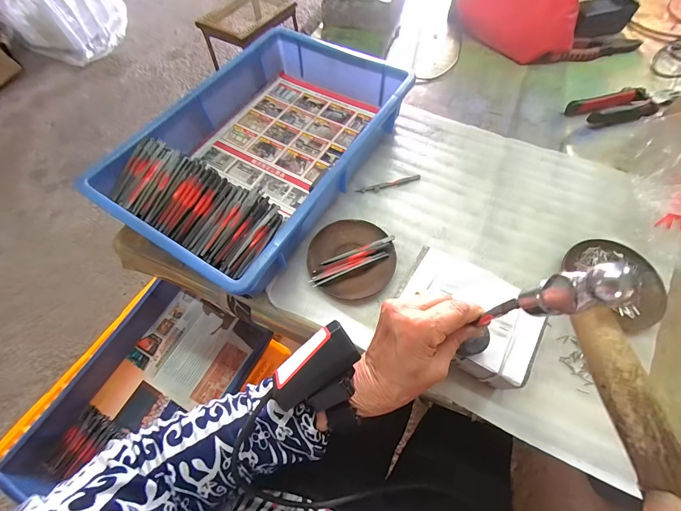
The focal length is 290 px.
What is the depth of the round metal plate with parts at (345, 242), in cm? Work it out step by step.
Endpoints: (306, 260), (397, 260)
Actual size ≈ 12.1 cm
Size in the image = 397 − 306 = 91 px
Distance from the camera = focal length × actual size / size in the image = 290 × 12.1 / 91 = 38.6 cm
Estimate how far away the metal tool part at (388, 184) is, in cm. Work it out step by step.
Endpoints: (356, 192), (420, 177)
Actual size ≈ 10.2 cm
Size in the image = √((420 − 356)² + (192 − 177)²) = 66 px
Distance from the camera = focal length × actual size / size in the image = 290 × 10.2 / 66 = 44.8 cm
